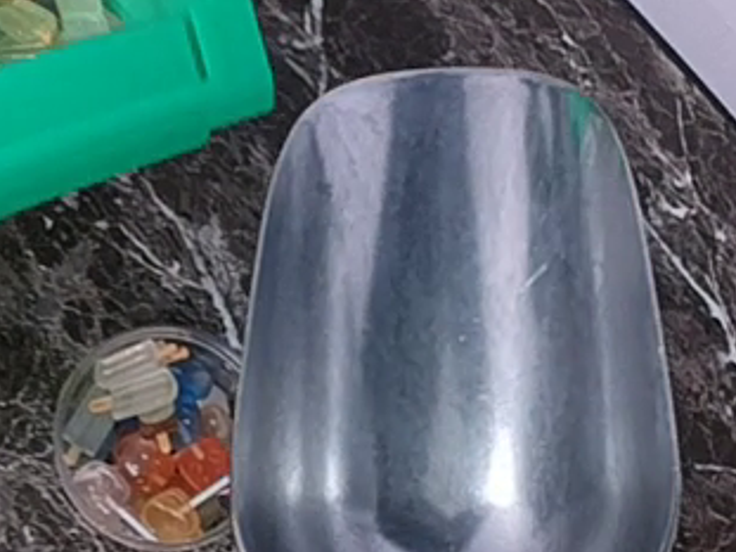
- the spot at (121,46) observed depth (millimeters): 172
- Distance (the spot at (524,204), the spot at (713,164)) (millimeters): 448
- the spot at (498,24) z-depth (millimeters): 480
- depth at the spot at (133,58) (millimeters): 173
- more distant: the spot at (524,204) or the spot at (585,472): spot at (524,204)
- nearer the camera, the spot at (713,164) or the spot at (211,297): spot at (211,297)
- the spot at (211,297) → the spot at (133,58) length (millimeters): 202
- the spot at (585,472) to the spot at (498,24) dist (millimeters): 426
